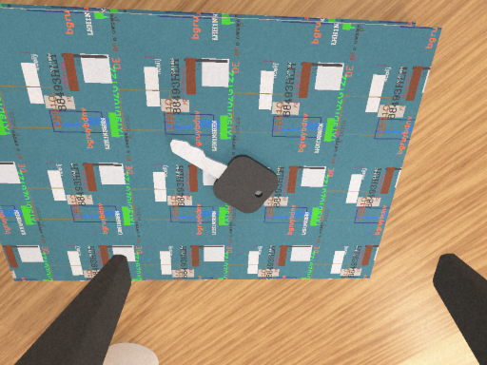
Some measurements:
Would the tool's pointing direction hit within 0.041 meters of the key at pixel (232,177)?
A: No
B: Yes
B

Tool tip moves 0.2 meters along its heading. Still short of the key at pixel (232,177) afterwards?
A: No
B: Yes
A

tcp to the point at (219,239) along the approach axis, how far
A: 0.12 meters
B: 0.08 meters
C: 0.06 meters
B

